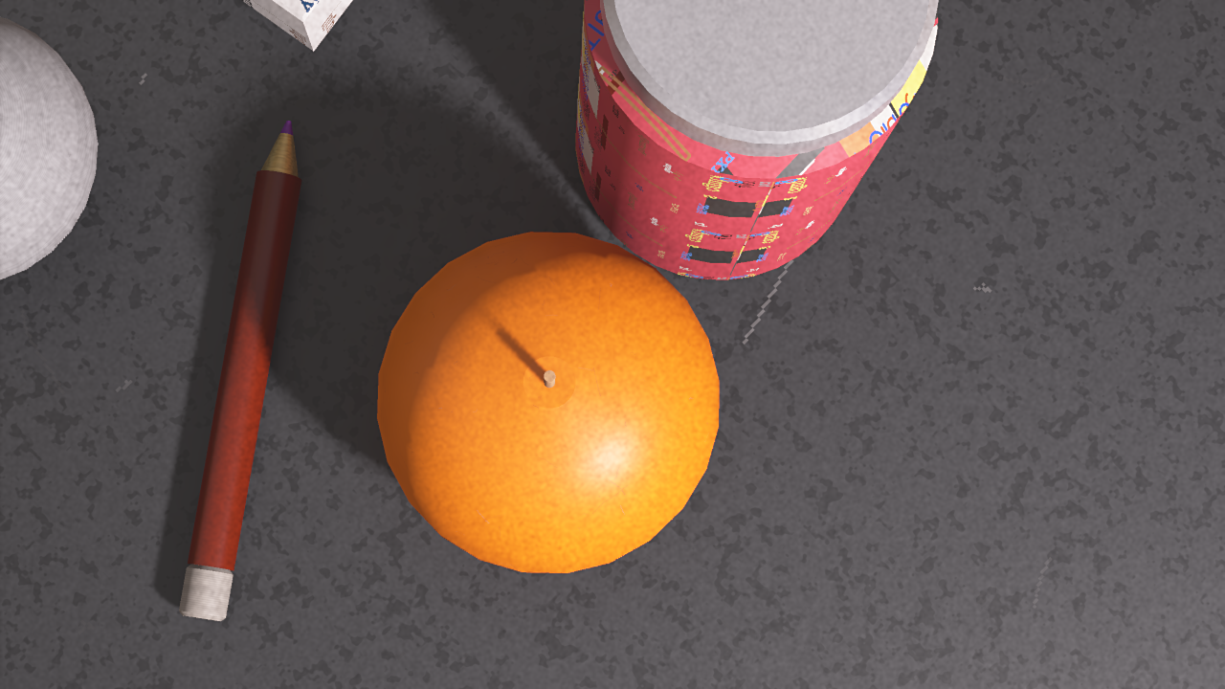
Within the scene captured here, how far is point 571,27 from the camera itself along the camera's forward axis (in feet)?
1.960

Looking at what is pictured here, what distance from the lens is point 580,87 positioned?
1.717 ft

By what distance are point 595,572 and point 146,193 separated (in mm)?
149

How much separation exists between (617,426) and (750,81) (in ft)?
0.319

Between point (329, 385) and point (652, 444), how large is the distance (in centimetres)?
10.5

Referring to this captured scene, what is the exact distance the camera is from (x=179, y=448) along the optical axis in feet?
1.898

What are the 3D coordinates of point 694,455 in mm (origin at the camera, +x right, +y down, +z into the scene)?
(19, 25, 527)

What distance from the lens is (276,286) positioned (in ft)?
1.889

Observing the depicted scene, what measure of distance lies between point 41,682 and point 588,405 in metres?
0.164

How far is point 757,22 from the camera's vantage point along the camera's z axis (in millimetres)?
449

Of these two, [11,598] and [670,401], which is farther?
[11,598]

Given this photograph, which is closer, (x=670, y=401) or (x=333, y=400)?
(x=670, y=401)

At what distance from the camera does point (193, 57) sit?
1.946ft

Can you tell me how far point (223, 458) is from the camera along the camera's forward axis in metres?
0.567

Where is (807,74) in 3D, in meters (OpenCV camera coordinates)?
(0.038, -0.052, 0.448)

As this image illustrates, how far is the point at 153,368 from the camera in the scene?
0.581 m

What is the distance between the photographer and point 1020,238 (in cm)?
59.3

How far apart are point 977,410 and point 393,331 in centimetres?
15.3

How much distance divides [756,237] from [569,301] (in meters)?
0.047

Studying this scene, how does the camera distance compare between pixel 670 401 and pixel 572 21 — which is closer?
pixel 670 401

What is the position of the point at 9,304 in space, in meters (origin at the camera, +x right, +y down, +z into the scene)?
(-0.152, -0.010, 0.582)
